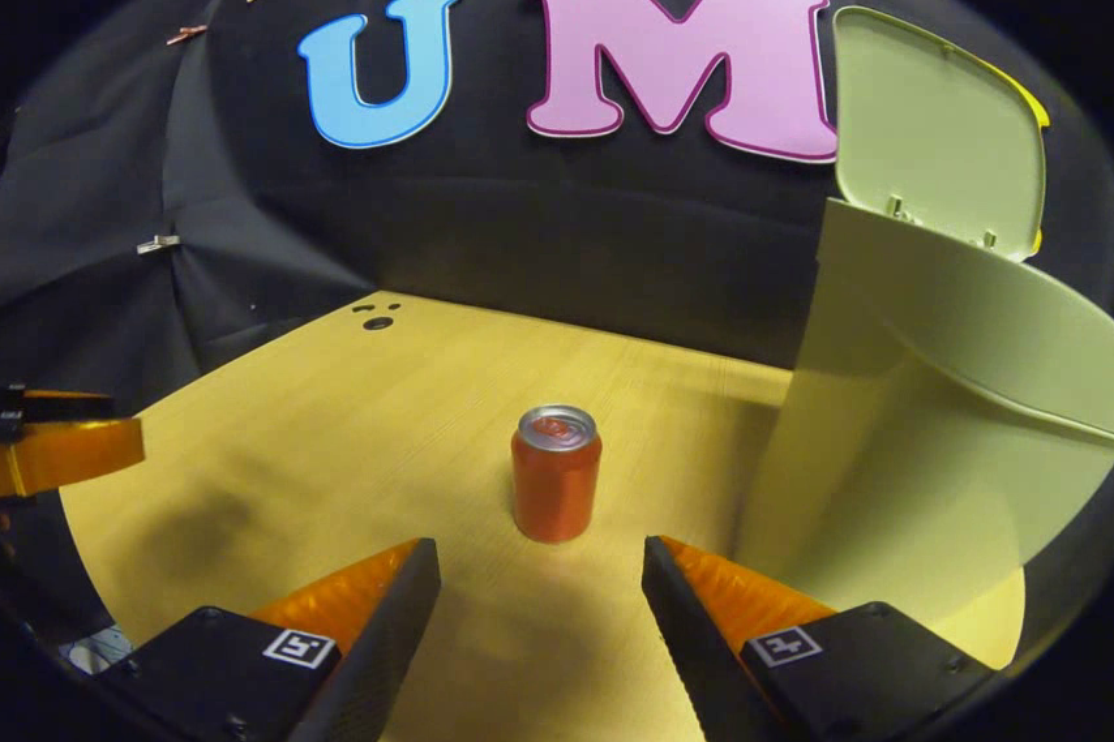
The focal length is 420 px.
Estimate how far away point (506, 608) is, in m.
0.26
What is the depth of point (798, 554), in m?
0.16
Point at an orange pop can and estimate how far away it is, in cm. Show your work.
Location: (553, 444)
Endpoints: (514, 474), (596, 474)
Span in the image = 596 − 514 = 82 px
Real span ≈ 5.7 cm
Depth = focal length × real span ÷ span in the image = 420 × 5.7 ÷ 82 = 29.2 cm
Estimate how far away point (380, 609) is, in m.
0.09
